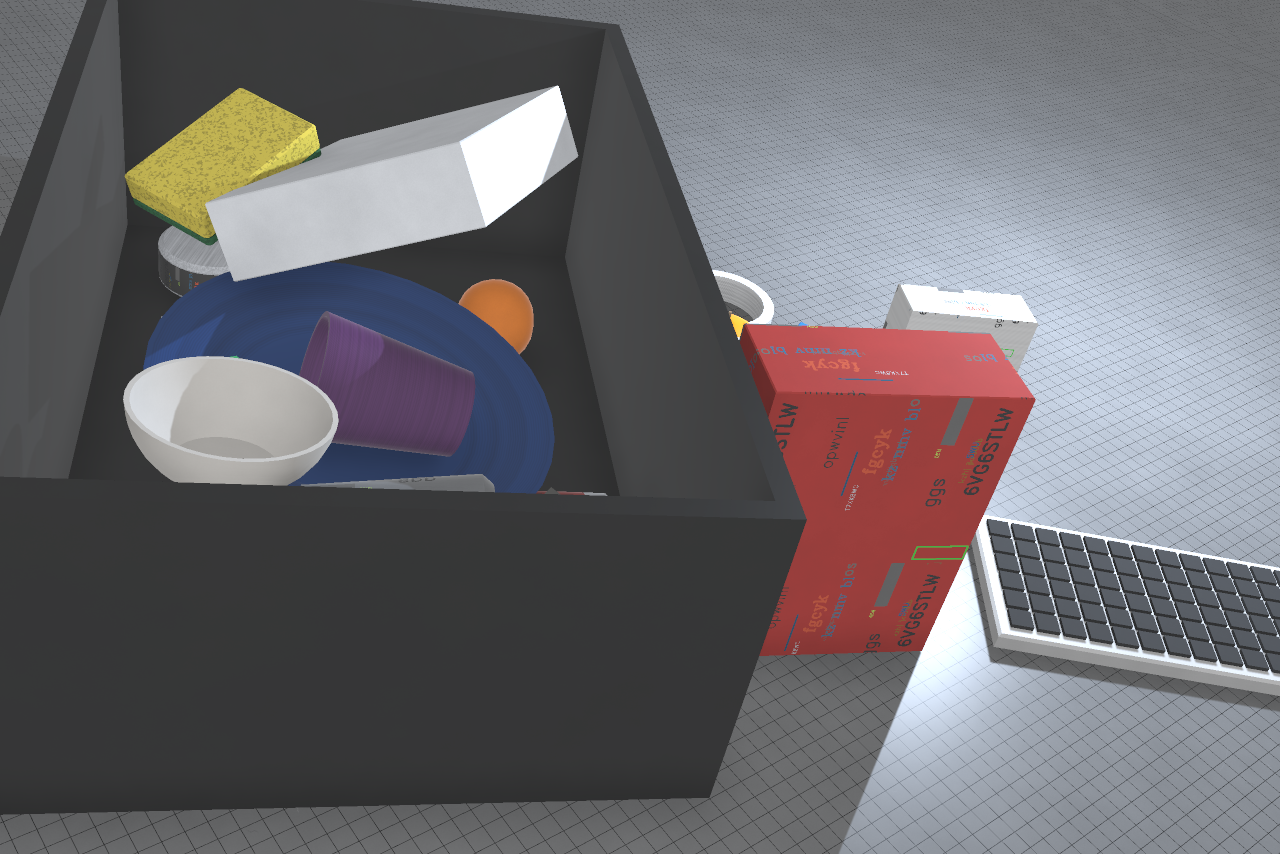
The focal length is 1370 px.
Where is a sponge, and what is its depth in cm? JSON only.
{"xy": [220, 160], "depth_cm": 94.1}
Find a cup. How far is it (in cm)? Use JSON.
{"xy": [388, 389], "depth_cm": 83.2}
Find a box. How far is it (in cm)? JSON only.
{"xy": [396, 186], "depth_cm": 85.5}
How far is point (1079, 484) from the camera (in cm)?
112.1
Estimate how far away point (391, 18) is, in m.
1.080
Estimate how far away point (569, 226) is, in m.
1.225
